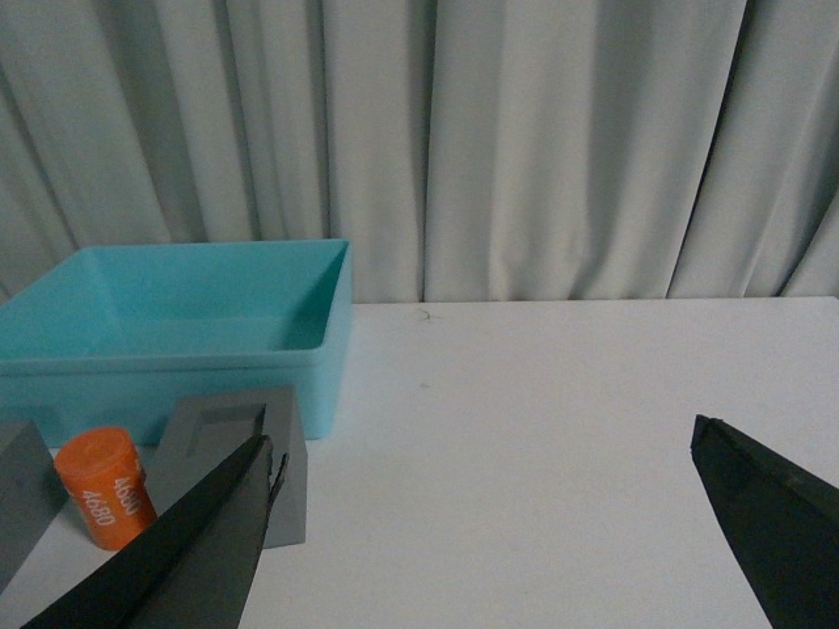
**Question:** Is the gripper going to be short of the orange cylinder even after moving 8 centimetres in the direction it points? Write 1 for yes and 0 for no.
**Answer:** 1

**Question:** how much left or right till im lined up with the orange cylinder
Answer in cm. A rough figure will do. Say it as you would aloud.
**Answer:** Twenty-two centimetres to the left

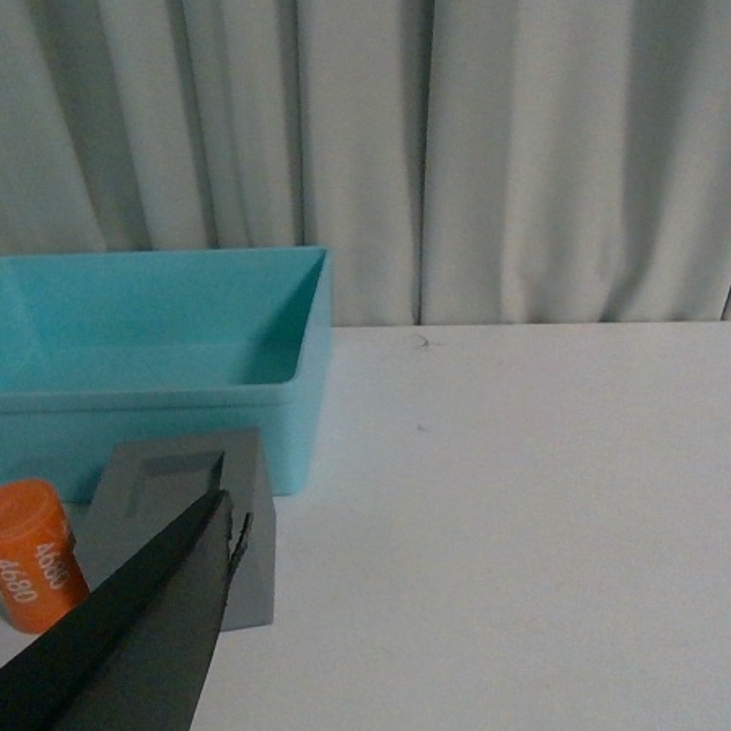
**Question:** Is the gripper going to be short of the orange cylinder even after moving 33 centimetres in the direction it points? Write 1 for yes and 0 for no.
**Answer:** 0

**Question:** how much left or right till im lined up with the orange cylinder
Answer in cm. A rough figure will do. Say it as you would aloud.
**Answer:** Twenty-two centimetres to the left

